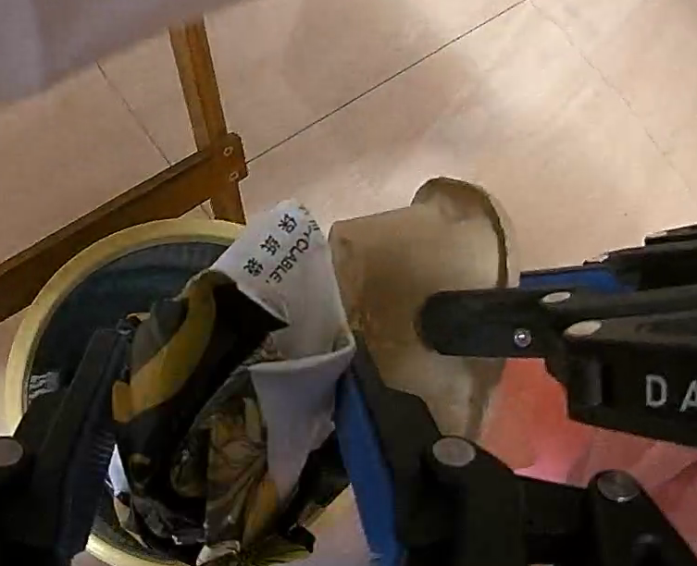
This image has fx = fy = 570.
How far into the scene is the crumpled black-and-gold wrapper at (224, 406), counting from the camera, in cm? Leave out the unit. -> 9.7
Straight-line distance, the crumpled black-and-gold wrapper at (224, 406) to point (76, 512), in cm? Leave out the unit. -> 3.3
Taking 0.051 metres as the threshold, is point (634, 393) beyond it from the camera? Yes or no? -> yes
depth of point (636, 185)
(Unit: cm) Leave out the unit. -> 101.7
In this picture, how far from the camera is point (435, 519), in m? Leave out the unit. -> 0.072
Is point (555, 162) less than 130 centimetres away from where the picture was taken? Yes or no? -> yes
